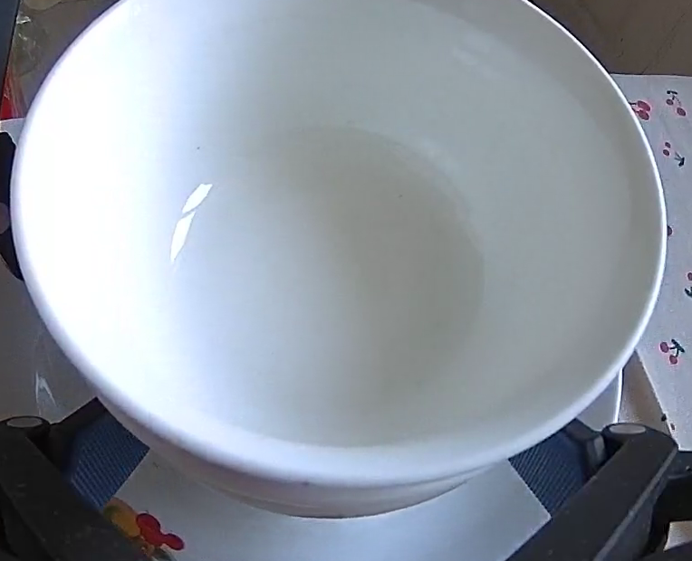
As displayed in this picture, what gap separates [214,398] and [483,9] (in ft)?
0.304

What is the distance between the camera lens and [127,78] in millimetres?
116

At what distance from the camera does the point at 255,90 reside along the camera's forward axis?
135 mm

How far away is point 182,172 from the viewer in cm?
13.2

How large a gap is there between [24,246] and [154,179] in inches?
1.73

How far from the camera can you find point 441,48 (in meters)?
0.133

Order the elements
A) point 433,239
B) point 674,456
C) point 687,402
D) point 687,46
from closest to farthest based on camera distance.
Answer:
point 674,456, point 433,239, point 687,402, point 687,46

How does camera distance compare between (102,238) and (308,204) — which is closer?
(102,238)

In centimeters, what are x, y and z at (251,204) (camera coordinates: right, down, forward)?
(-2.0, -1.6, 13.9)

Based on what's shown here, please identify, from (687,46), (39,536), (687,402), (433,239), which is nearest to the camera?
(39,536)

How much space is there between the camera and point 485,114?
5.25 inches

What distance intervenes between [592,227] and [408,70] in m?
0.051

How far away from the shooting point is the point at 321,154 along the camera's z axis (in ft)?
0.464

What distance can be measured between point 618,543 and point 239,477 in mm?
47

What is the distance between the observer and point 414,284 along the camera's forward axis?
5.35 inches

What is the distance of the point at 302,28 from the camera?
13.2 cm

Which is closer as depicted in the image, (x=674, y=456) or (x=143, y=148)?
(x=674, y=456)

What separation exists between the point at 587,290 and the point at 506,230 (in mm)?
26

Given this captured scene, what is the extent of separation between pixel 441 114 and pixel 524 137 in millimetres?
19

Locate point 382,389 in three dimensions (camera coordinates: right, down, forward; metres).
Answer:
(0.007, 0.021, 0.127)

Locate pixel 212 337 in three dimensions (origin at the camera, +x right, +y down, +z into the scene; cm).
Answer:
(-2.6, 1.1, 12.8)

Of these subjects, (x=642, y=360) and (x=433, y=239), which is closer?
(x=433, y=239)

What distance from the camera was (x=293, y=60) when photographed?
0.441 ft
